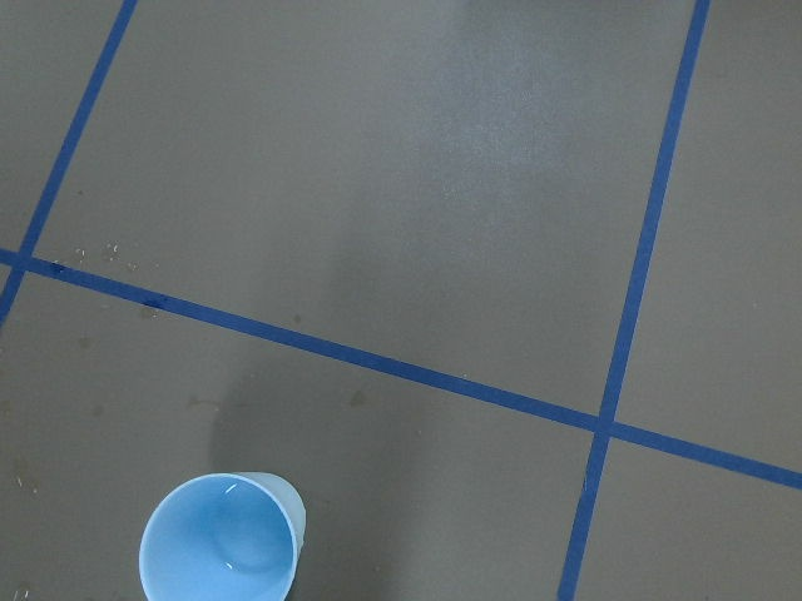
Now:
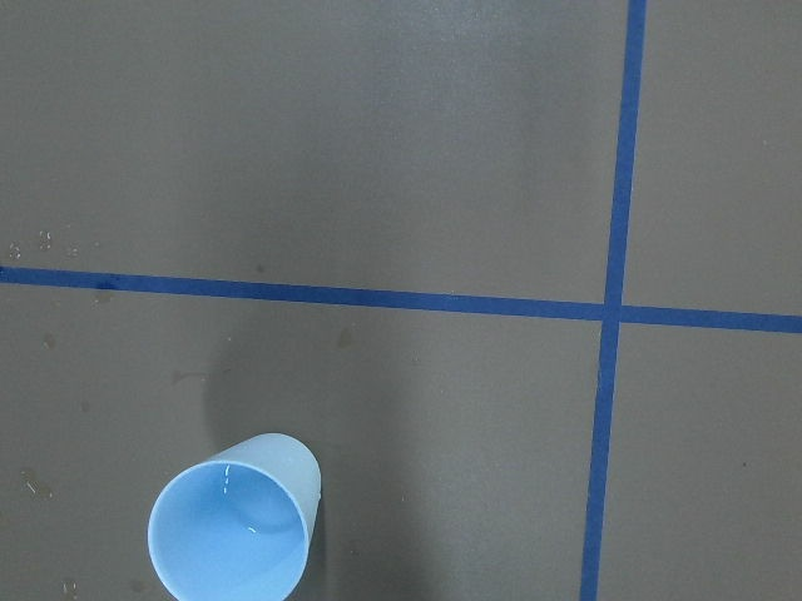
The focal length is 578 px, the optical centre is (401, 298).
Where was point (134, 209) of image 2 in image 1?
[199, 243]
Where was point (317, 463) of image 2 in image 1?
[305, 513]
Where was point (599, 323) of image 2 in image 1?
[591, 434]
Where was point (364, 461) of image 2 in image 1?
[349, 521]
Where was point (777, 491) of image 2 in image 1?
out of view
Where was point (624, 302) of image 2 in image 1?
[617, 419]
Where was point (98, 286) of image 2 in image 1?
[146, 302]
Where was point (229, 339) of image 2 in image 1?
[252, 377]
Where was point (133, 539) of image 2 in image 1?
[103, 554]
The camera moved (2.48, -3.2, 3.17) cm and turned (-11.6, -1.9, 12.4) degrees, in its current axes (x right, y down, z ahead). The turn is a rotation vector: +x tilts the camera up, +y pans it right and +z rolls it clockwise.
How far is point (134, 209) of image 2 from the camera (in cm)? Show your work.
Same point in image 1: (199, 243)
Lens distortion: small
With the camera's turn undone = (199, 243) rotated by (11.6, 1.9, -12.4) degrees = (194, 168)
Shift in x = 194 - 134 = 60 px
Pixels from centre = 194 - 401 = -207 px
Depth = (focal length · move right - pixels from centre · move ahead) / shift = (578 · 2.48 - (-207) · 3.17) / 60 = (1433.44 - (-656.19)) / 60 = 2089.63 / 60 = 34.8 cm
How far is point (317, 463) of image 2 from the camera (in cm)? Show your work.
Same point in image 1: (305, 513)
Lens distortion: small
With the camera's turn undone = (305, 513) rotated by (11.6, 1.9, -12.4) degrees = (363, 400)
Shift in y = 400 - 463 = -63 px
Pixels from centre = 400 - 298 = 102 px
Depth = (focal length · move down - pixels from centre · move ahead) / shift = (578 · (-3.2) - 102 · 3.17) / (-63) = (-1849.6 - 323.34) / (-63) = -2172.94 / (-63) = 34.5 cm
